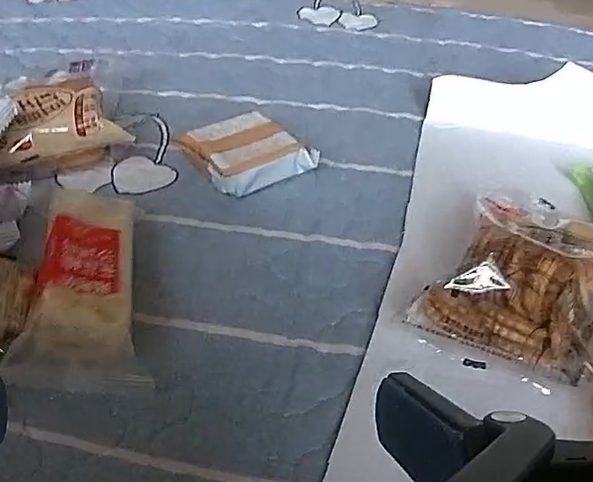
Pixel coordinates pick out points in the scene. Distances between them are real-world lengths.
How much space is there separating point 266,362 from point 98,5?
1.520 ft

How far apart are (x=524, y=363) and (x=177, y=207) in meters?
0.20

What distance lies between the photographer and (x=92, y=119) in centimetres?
35.1

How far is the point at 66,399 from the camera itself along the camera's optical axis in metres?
0.25

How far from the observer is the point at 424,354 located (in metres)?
0.27

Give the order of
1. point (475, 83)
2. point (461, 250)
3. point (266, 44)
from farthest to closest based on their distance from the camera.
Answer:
point (266, 44) → point (475, 83) → point (461, 250)

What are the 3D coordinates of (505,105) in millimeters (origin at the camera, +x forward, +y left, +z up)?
(412, -139, 87)

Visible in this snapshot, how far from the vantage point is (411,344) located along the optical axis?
10.86 inches

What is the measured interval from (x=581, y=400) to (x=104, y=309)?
0.20 meters

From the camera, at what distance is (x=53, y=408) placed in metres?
0.24

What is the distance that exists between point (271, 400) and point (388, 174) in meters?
0.17

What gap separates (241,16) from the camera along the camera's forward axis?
0.57 m

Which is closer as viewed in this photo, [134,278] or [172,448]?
[172,448]

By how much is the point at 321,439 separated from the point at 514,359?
83 mm

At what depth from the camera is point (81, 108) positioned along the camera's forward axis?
0.36 metres

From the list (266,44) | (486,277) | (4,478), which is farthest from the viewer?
(266,44)

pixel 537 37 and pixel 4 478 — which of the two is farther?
pixel 537 37

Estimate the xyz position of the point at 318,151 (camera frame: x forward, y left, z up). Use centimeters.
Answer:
(39.9, -1.4, 5.4)

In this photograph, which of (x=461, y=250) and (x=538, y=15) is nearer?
(x=461, y=250)

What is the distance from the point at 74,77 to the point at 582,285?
0.34m

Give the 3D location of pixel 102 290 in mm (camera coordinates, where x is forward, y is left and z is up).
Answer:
(267, 81, -21)

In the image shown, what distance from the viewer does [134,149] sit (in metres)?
0.40

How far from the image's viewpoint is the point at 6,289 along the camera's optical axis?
0.27 metres
